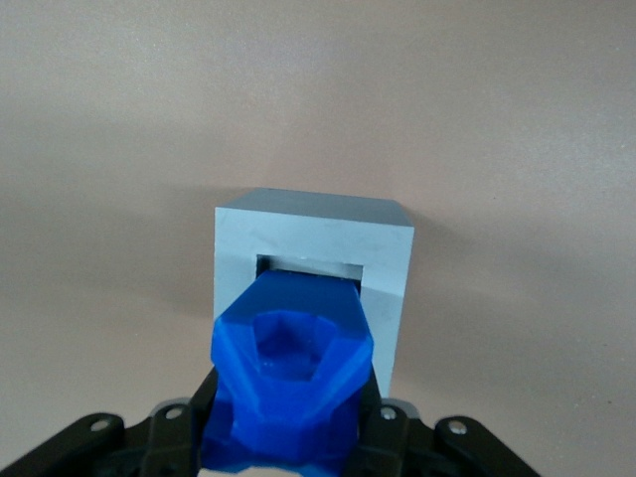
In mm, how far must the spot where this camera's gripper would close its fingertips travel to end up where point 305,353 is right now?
39

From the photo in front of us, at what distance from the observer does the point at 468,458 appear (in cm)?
9.1

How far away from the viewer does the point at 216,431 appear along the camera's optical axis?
106 mm

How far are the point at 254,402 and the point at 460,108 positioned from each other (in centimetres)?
20.5

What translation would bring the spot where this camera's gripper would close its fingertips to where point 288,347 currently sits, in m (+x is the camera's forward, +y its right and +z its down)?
(-0.034, -0.001, -0.019)

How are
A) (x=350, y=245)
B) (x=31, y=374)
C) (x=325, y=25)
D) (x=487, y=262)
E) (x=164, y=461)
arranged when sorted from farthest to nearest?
(x=31, y=374), (x=487, y=262), (x=325, y=25), (x=350, y=245), (x=164, y=461)

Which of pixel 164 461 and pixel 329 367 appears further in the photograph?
pixel 329 367

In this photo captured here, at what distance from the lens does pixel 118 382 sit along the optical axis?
0.963 feet

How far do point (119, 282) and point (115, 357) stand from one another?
0.061m

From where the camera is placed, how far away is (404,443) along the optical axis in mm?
94

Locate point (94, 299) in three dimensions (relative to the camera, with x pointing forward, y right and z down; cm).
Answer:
(27.8, -16.6, 4.4)

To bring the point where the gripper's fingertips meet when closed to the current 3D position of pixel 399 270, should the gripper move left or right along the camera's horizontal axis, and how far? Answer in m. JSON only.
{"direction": "right", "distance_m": 0.045}

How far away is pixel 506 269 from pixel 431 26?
0.159m

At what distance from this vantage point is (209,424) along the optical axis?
0.354ft

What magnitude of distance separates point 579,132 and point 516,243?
76 millimetres

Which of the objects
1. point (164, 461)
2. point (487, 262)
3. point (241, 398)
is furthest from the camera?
point (487, 262)

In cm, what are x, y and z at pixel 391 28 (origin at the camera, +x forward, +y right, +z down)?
(22.2, 4.0, -12.3)

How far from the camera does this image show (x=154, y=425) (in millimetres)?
99

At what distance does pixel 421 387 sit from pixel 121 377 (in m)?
0.227

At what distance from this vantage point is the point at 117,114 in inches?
9.63

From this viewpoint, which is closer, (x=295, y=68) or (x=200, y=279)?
(x=295, y=68)

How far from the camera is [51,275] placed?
0.904ft

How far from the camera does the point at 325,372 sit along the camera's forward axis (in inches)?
4.24

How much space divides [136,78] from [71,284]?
0.155 metres

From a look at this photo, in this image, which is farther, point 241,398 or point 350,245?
point 350,245

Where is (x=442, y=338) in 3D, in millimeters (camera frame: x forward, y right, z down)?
(267, 84, 69)

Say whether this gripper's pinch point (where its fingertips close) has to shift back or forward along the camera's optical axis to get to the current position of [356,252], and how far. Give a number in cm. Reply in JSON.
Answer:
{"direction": "forward", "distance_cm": 2.1}
